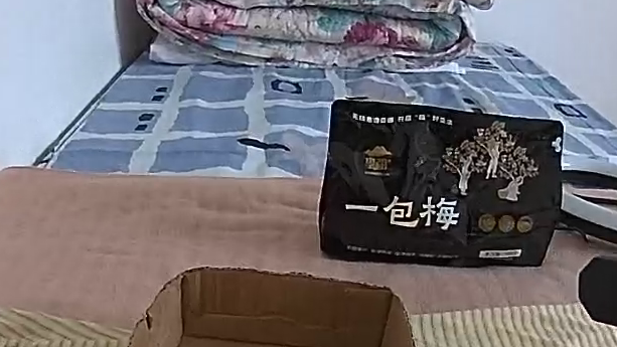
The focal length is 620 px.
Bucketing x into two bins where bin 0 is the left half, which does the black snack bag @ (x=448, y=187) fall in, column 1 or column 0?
column 1

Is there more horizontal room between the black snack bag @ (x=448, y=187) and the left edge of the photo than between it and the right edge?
yes

